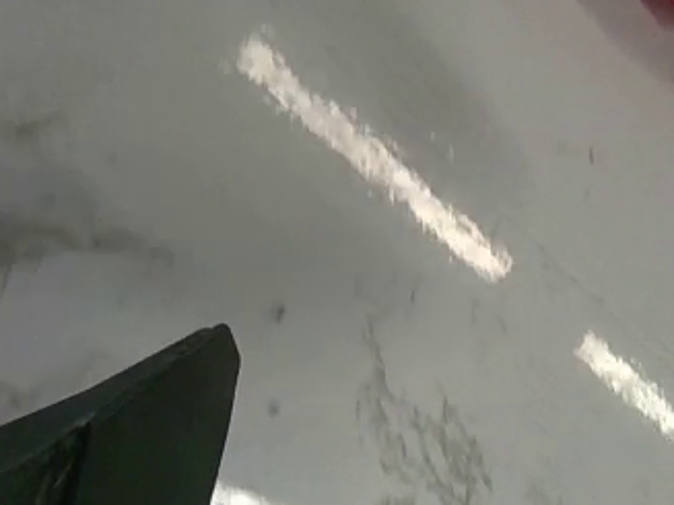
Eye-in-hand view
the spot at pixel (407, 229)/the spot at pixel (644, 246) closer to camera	the spot at pixel (407, 229)
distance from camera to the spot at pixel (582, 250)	214 millimeters
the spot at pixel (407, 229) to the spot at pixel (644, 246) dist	77 millimeters
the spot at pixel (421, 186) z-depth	192 millimeters
